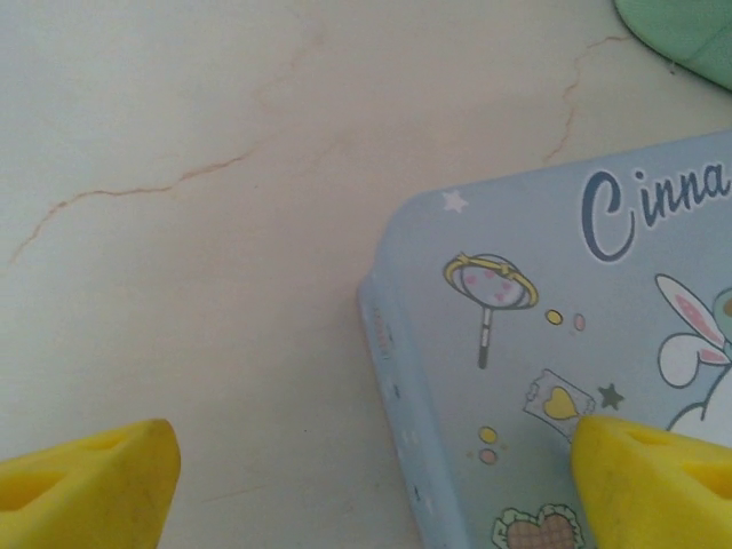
In 3D, how far are the fingertips from the blue cartoon box at (x=572, y=344)?
Distance from the claw tips to the blue cartoon box at (x=572, y=344) is estimated at 5 cm.
